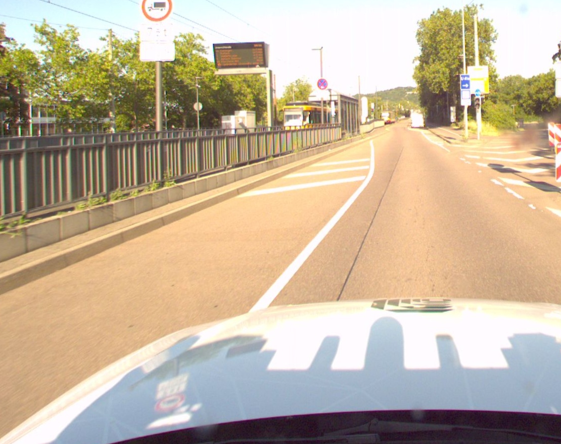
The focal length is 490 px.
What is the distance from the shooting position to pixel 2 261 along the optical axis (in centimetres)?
609

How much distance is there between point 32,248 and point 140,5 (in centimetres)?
486

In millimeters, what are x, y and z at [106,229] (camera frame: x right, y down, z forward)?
(-2233, 18, 7593)

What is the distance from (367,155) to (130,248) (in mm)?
16945

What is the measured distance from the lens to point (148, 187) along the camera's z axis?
354 inches

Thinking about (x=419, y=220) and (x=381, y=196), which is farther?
(x=381, y=196)

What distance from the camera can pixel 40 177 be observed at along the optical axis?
6.67 m

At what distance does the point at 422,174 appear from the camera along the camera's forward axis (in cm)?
1409

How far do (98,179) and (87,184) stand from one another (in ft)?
0.80

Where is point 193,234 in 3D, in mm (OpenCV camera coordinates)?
(-1156, 124, 7815)

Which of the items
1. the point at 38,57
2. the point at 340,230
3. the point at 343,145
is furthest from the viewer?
the point at 38,57

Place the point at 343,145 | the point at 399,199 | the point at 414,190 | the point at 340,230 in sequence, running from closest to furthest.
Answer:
the point at 340,230, the point at 399,199, the point at 414,190, the point at 343,145

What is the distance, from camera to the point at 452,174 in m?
13.7

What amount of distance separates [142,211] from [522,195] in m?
7.02

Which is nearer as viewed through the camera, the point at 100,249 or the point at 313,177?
the point at 100,249

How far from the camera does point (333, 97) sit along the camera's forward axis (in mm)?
27054

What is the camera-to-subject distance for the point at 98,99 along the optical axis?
53.2 meters

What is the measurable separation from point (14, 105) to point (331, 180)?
1744 inches

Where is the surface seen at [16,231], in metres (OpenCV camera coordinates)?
(-2.76, 0.01, 6.40)

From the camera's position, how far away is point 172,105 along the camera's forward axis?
2588 inches

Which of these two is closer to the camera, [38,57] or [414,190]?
[414,190]

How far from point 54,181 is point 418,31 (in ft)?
232

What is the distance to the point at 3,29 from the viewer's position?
46512 mm
